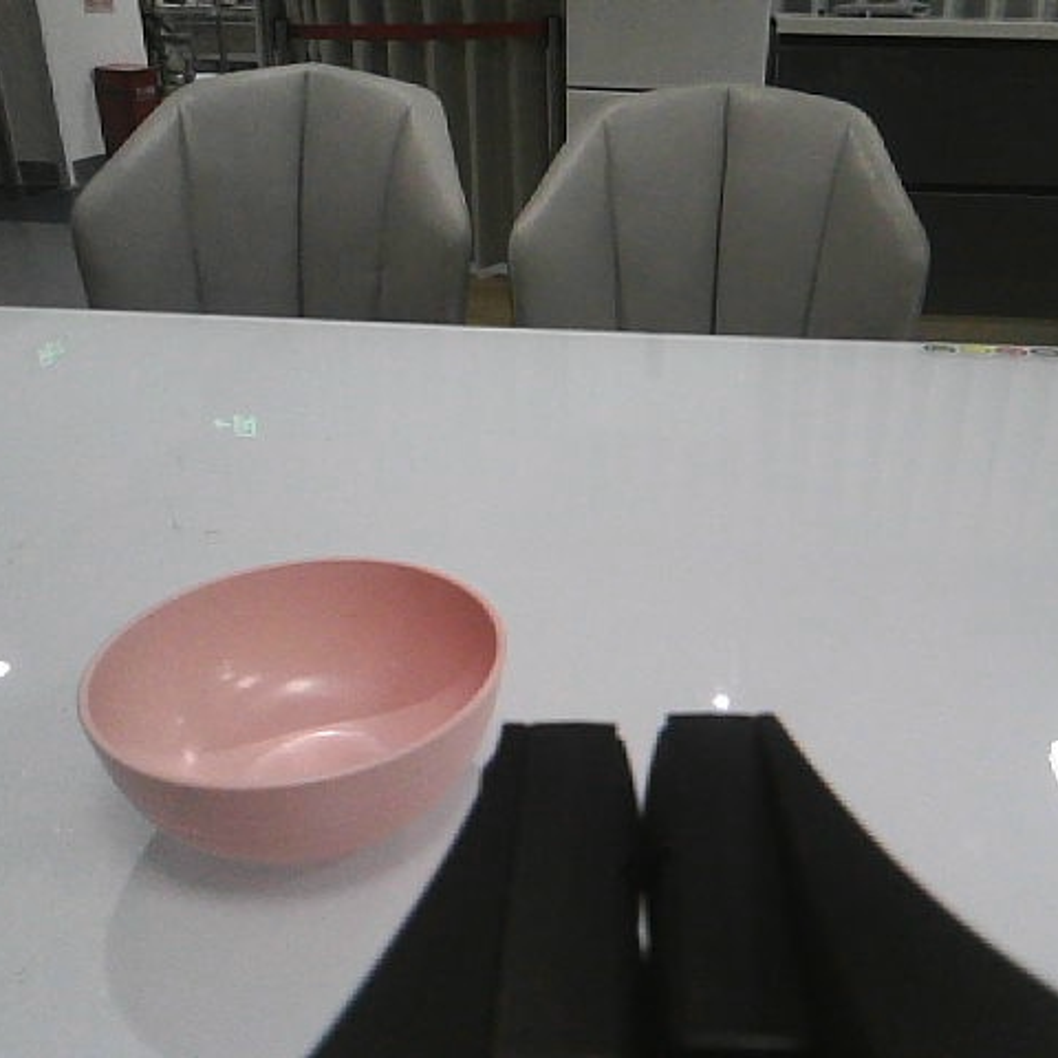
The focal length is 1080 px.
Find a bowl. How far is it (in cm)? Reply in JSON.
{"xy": [281, 715], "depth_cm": 40.1}
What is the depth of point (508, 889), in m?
0.083
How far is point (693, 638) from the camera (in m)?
0.484
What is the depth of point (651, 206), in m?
1.292
